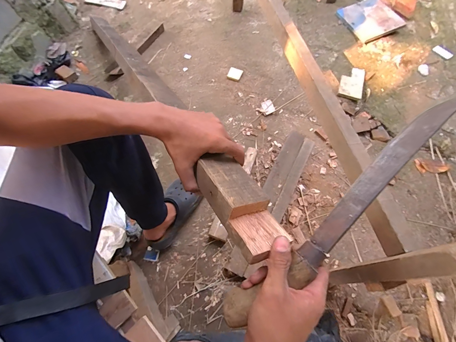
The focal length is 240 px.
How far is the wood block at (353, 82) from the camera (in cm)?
108.2
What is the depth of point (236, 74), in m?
1.076
